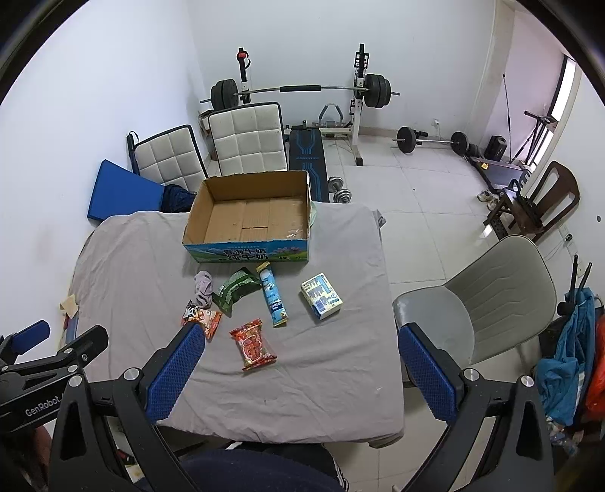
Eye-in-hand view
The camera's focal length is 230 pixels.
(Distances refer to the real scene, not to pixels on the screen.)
1. Between point (x=333, y=396) and point (x=403, y=425), how far is it? No need to be exact.
That's roughly 20cm.
2. depth of point (x=364, y=194)
No need to be exact.
185cm from the camera.
3. How far from point (x=334, y=144) is point (x=298, y=236)? No need to be exact.
Close to 195cm.
4. Which is farther from the spot the photo was taken from, point (x=298, y=236) or point (x=163, y=110)?
The farther one is point (x=163, y=110).
5. From the camera, how far is point (x=334, y=144)? No need to be exact.
Point (x=334, y=144) sits about 227cm away.
